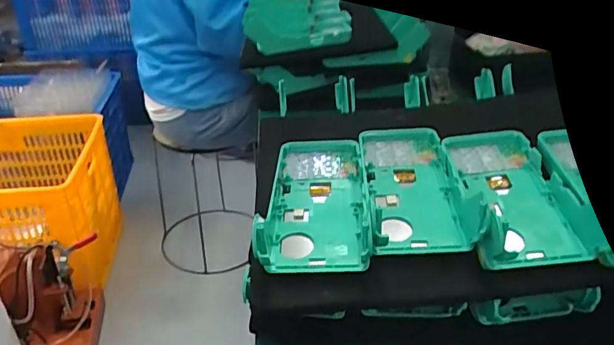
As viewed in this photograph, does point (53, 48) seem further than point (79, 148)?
Yes

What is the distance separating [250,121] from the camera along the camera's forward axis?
4.556 ft

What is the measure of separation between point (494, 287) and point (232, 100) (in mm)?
1121

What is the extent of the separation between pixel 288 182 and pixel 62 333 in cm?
108.8

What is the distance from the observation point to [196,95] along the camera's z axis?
4.424ft

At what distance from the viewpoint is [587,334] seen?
38.5 centimetres

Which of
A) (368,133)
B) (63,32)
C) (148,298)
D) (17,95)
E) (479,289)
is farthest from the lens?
(63,32)

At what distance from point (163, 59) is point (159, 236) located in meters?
0.713

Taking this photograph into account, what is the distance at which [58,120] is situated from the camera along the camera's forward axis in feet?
5.101

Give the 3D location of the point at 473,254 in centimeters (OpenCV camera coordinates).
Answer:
(12.0, 5.9, 35.5)

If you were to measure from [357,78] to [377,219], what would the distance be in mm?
491

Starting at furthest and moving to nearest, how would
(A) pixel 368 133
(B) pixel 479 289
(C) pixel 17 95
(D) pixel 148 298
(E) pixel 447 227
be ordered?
(C) pixel 17 95
(D) pixel 148 298
(A) pixel 368 133
(E) pixel 447 227
(B) pixel 479 289

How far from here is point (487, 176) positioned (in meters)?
0.425

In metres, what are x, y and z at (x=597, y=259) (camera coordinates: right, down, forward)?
(0.198, 0.060, 0.335)

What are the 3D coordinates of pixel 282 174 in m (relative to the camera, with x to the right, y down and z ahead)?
(-0.022, 0.002, 0.442)

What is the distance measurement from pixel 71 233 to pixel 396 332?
1304mm

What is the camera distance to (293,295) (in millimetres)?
345

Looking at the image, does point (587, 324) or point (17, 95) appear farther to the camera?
point (17, 95)

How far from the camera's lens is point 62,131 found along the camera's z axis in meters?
1.640

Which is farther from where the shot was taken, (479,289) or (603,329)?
(603,329)

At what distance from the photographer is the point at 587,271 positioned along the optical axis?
33.7cm

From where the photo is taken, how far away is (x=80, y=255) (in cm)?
141.9

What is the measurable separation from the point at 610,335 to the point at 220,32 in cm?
101.1
